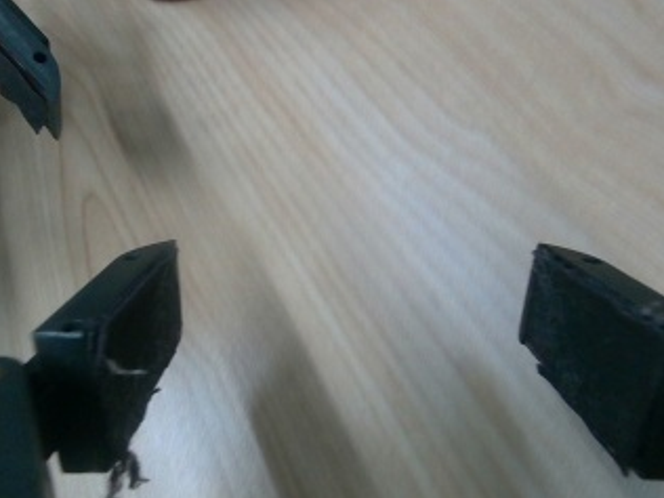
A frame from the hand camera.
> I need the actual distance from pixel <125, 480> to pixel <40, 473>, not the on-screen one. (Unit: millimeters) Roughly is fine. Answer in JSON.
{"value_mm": 81}
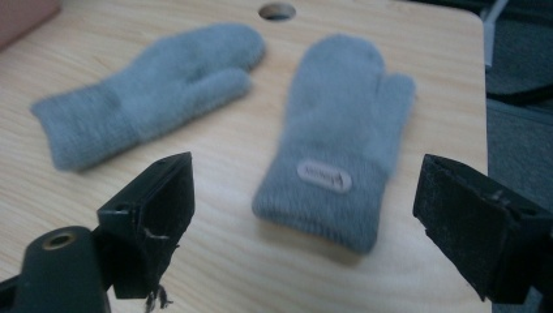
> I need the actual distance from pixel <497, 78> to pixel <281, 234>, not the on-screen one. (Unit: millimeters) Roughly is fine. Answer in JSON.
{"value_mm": 1394}
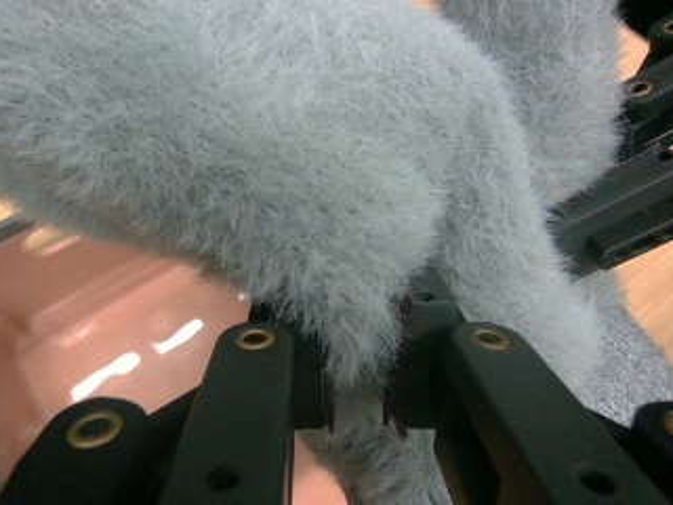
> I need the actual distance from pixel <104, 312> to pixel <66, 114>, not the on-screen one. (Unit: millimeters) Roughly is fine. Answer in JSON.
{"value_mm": 271}
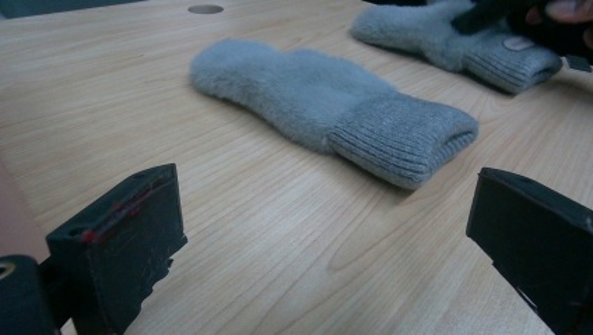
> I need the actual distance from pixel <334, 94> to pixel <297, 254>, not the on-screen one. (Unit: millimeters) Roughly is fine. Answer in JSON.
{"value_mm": 125}
